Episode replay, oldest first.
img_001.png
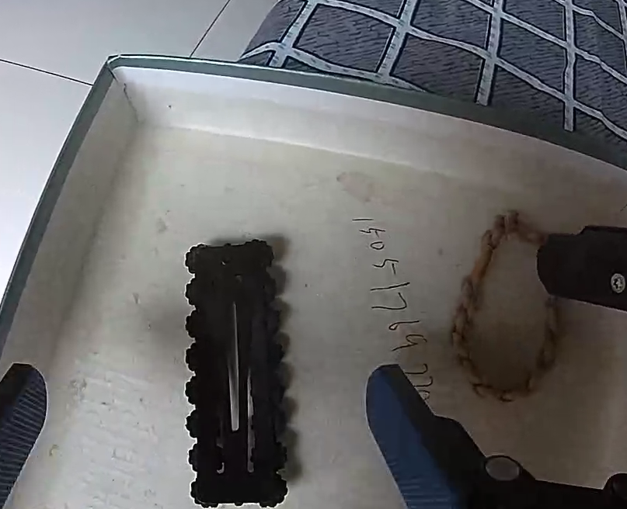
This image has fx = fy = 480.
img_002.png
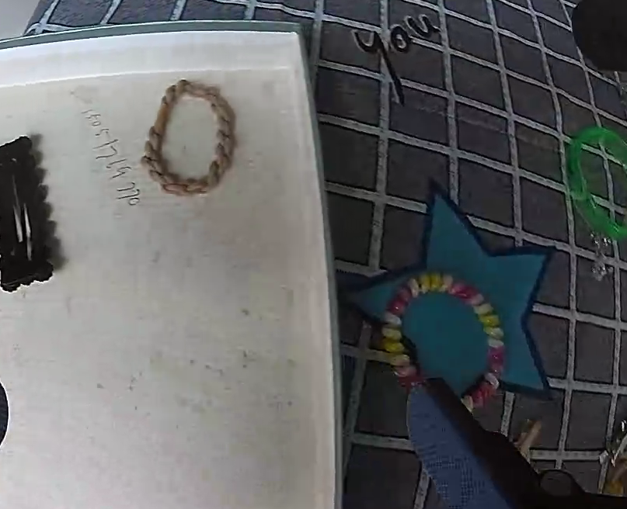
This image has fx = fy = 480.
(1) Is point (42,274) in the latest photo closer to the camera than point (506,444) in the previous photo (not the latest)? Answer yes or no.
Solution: No.
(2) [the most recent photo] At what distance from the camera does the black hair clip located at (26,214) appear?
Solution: Approximately 7.9 inches.
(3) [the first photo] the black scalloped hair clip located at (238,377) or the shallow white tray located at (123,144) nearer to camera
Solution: The black scalloped hair clip.
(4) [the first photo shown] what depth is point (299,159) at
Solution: Approximately 6.7 inches.
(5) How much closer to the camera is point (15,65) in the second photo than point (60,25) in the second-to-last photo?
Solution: 26.8 inches.
